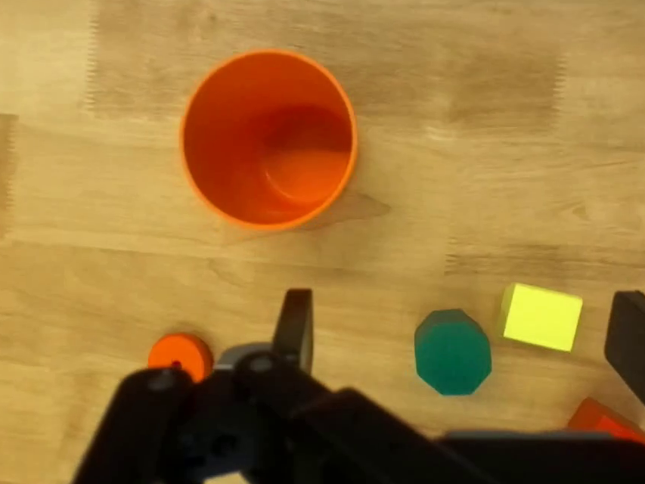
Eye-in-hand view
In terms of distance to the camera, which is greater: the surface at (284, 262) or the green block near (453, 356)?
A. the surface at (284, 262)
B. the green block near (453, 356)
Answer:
A
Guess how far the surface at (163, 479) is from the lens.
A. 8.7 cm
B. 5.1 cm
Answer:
A
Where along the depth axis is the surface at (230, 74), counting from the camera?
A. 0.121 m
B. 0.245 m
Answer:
B
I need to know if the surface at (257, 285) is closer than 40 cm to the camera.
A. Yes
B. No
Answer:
A
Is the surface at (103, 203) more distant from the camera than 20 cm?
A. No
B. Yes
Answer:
B
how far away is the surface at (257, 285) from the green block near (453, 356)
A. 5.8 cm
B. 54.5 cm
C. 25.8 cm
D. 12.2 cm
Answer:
D
